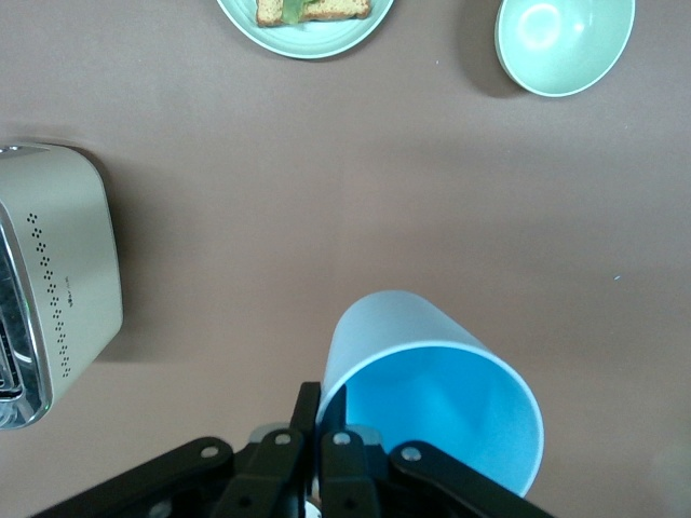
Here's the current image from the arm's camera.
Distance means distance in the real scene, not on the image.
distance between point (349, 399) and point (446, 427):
50 millimetres.
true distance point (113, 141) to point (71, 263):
152 millimetres.
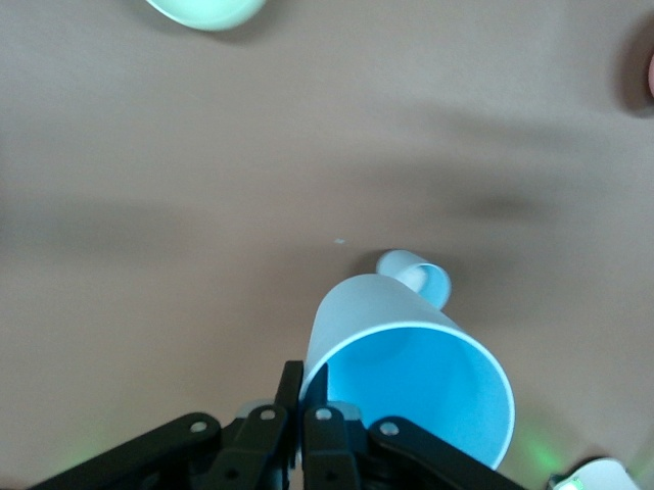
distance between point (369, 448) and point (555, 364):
697 millimetres.
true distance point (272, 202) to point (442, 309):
302 millimetres.
